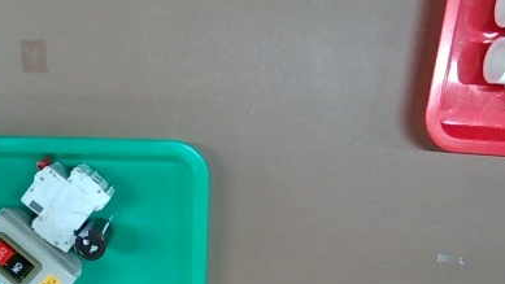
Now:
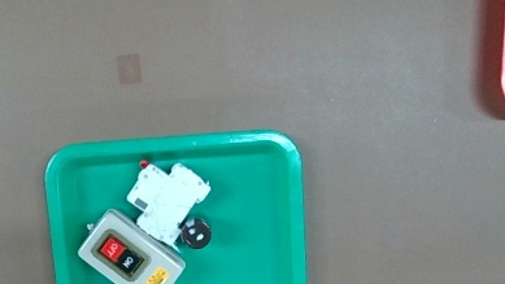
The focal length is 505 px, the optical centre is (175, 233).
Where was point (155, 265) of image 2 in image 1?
[46, 272]
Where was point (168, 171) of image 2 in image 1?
[66, 175]
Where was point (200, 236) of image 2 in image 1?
[94, 248]
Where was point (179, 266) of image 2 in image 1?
[72, 275]
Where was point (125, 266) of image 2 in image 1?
[14, 271]
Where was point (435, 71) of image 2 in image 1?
[363, 92]
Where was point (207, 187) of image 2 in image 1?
[107, 195]
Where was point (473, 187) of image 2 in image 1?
[387, 216]
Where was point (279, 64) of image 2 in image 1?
[198, 67]
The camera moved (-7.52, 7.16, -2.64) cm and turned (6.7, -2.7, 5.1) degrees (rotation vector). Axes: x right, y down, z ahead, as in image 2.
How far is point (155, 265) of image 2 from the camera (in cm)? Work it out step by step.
Match in image 1: (46, 272)
Lens distortion: small
Without the rotation = (46, 272) rotated by (-6.7, 2.7, -5.1) degrees = (76, 342)
Disparity in x = 76 − 155 = -79 px
Pixels from centre = 76 − 175 = -99 px
Depth = (focal length × move right − pixels from centre × move ahead) ÷ disparity = (505 × (-7.52) − (-99) × (-2.64)) ÷ (-79) = (-3797.6 − 261.36) ÷ (-79) = -4058.96 ÷ (-79) = 51.4 cm
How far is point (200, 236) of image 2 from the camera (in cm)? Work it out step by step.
Match in image 1: (94, 248)
Lens distortion: small
Without the rotation = (94, 248) rotated by (-6.7, 2.7, -5.1) degrees = (122, 313)
Disparity in x = 122 − 200 = -78 px
Pixels from centre = 122 − 175 = -53 px
Depth = (focal length × move right − pixels from centre × move ahead) ÷ disparity = (505 × (-7.52) − (-53) × (-2.64)) ÷ (-78) = (-3797.6 − 139.92) ÷ (-78) = -3937.52 ÷ (-78) = 50.5 cm
